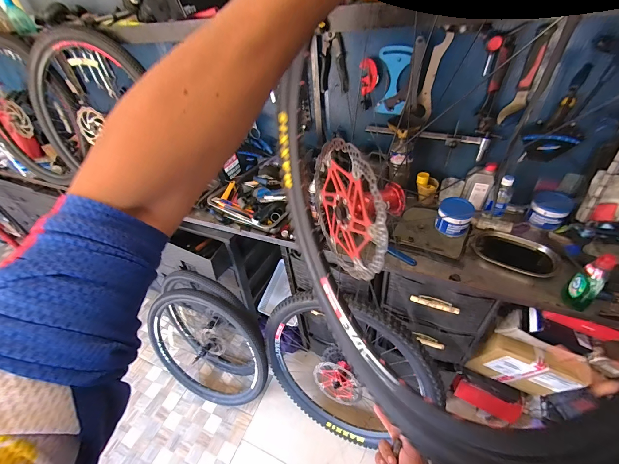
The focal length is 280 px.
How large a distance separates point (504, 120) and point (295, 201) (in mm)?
672

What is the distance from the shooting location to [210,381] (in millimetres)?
1458

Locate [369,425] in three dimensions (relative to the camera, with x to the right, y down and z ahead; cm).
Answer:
(25.4, 82.4, 119.1)

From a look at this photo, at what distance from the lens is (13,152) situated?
152.8 centimetres

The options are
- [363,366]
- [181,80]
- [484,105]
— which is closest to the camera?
[181,80]

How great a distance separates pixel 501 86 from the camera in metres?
0.794

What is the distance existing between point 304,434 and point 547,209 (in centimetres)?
131.2

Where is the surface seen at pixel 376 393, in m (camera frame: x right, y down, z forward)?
(0.118, 0.286, 0.495)

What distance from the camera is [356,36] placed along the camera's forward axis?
850 millimetres

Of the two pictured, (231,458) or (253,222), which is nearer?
(253,222)

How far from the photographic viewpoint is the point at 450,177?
100.3cm

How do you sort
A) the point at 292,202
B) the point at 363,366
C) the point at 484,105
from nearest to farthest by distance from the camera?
the point at 363,366
the point at 292,202
the point at 484,105

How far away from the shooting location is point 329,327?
0.650 metres

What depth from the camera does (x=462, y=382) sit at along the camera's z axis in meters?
1.224

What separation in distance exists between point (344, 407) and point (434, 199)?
978mm

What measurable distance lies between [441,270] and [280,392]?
3.361 ft

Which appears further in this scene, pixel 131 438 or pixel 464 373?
pixel 131 438

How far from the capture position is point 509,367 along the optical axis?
1053mm

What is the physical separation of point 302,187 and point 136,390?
1.565 meters

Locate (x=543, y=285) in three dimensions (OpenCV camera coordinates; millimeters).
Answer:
(638, 145, 763)

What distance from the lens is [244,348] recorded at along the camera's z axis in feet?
5.209

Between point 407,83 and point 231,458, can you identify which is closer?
point 407,83

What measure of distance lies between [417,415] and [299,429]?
1089 millimetres
